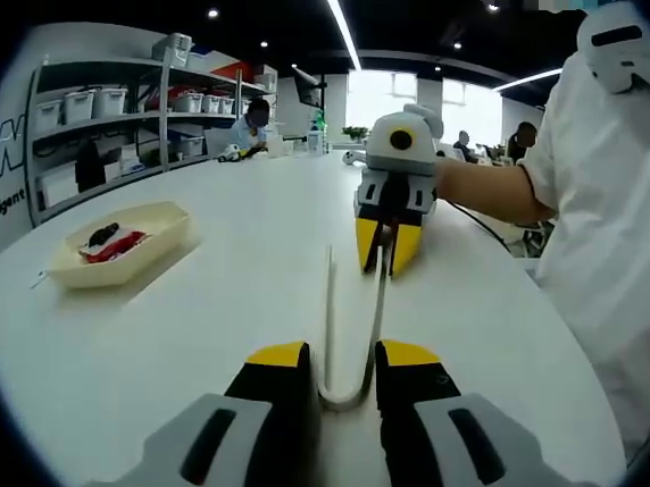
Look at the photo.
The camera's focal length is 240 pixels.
<question>whether the white table at column 223, row 307 is farther from the viewer than the cream container at column 160, row 244
Write 1 for yes and 0 for no.</question>
<answer>0</answer>
<question>Is it the point at column 342, row 94 or the point at column 494, row 302 that's farther from the camera?</question>
<answer>point at column 342, row 94</answer>
<question>Determine the distance from the point at column 266, row 59 to the white table at column 223, row 307. [metres] Just the number.</question>
<answer>5.418</answer>
<question>Can you tell how far the point at column 266, row 59 is from the camera? [metres] Just the number.</question>
<answer>3.792</answer>
<question>I need to know: is the point at column 478, row 294 nearer the camera than the point at column 228, row 89 is? Write 1 for yes and 0 for no.</question>
<answer>1</answer>
<question>Depth to the point at column 478, row 352, please. [metres] Just the number.</question>
<answer>0.112</answer>
<question>Depth of the point at column 186, row 157 from the viewer? [metres] Just the number.</question>
<answer>2.345</answer>
